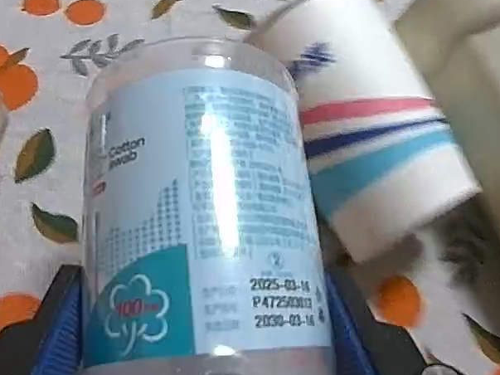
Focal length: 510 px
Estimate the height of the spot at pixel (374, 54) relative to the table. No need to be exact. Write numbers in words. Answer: six centimetres
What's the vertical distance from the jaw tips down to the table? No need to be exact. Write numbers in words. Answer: four centimetres
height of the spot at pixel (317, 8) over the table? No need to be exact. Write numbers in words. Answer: six centimetres
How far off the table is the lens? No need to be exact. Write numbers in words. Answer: sixteen centimetres
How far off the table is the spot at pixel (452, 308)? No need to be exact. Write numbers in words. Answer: zero centimetres
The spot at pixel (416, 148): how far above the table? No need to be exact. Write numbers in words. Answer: five centimetres
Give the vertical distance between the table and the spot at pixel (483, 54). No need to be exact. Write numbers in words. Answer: six centimetres
